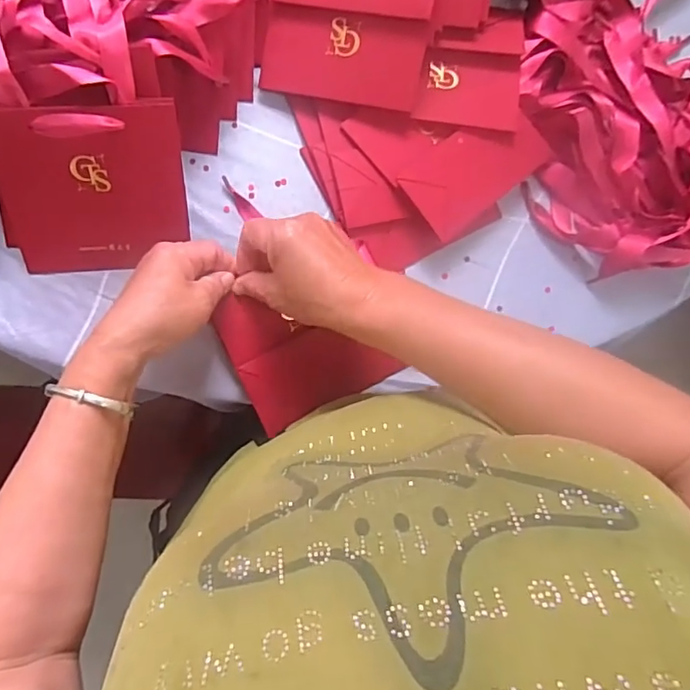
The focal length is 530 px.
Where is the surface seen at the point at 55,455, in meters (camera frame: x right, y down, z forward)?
(-0.175, 0.066, 0.310)

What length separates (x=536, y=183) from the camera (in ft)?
1.662

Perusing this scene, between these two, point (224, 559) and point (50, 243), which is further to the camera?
point (50, 243)

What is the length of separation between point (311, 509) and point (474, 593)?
72mm

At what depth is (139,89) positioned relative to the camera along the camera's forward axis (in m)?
0.361

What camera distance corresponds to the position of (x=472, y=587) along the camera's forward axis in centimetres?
20.4

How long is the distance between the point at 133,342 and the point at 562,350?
0.267 metres

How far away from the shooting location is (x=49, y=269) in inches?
16.80

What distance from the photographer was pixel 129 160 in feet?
1.256

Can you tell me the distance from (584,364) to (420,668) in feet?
0.663

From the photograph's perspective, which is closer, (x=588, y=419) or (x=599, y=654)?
(x=599, y=654)

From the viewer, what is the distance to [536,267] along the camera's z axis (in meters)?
0.505

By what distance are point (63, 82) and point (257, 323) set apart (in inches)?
8.91

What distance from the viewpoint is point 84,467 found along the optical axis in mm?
315

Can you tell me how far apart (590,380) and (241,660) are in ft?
0.758

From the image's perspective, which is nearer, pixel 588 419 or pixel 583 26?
pixel 588 419

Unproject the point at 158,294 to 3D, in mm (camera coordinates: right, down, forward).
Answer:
(-129, -35, 350)

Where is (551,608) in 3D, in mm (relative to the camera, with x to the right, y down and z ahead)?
(67, 86, 193)

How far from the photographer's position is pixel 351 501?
0.242 meters

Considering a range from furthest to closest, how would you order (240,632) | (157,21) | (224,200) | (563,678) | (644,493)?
(224,200)
(157,21)
(644,493)
(240,632)
(563,678)

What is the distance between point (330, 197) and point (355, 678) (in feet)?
1.202

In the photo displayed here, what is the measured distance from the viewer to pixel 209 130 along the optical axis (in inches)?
17.83

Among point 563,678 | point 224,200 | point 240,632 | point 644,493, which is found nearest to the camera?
point 563,678
